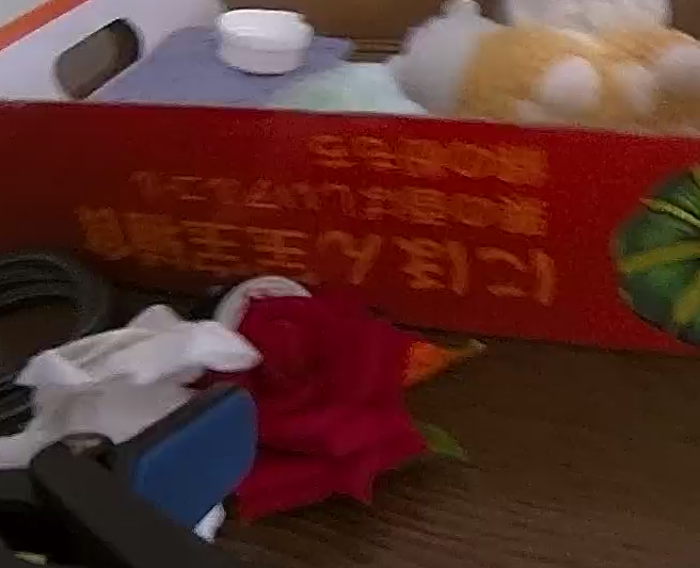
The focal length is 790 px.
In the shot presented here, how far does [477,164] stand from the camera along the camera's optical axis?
7.52 inches

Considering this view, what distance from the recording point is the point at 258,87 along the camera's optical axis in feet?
1.069

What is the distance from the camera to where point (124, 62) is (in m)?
0.372

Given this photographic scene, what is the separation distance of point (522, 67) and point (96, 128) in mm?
137

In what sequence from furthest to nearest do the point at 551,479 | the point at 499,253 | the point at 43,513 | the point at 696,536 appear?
the point at 499,253, the point at 551,479, the point at 696,536, the point at 43,513

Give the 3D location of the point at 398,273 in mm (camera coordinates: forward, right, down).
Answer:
(221, 13, -3)

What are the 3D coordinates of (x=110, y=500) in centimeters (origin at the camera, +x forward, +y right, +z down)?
(8.2, -2.7, 2.4)

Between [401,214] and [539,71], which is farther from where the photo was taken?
[539,71]

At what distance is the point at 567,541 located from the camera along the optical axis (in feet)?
0.556

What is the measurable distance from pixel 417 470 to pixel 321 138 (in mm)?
87

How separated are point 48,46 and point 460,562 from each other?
0.924 ft

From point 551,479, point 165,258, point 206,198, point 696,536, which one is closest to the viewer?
point 696,536

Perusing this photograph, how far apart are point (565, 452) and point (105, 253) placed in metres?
0.161

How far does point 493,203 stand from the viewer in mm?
196

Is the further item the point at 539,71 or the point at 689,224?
the point at 539,71

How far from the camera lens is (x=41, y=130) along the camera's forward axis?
0.776ft

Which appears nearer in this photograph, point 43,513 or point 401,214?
point 43,513

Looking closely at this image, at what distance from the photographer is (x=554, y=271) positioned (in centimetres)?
20.3

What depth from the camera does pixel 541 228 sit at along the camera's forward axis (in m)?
0.197

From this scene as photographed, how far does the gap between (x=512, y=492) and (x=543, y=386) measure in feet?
0.123

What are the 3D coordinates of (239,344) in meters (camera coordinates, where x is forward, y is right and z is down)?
(0.171, -0.024, 0.013)

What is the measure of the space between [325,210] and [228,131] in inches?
1.34

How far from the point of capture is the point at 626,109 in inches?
10.03
